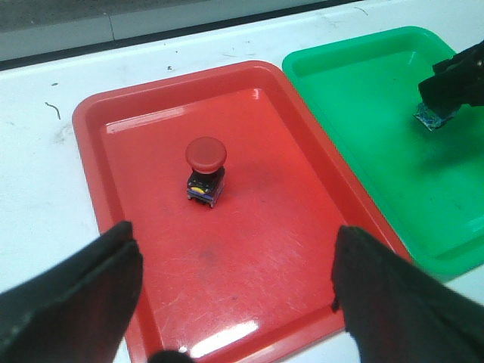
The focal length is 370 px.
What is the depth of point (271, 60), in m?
0.544
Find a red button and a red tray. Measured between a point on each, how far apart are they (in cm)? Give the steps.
Red button: pixel (206, 154), depth ≈ 33.8 cm
Red tray: pixel (237, 287), depth ≈ 34.5 cm
Gap in the image plane ≈ 12.7 cm
Depth gap = 34.5 − 33.8 = 0.7 cm
Distance = √(gap in the image plane² + depth gap²) = √(12.7² + 0.7²) = 12.7 cm
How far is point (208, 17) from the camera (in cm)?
56.1
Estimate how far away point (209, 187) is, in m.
0.365
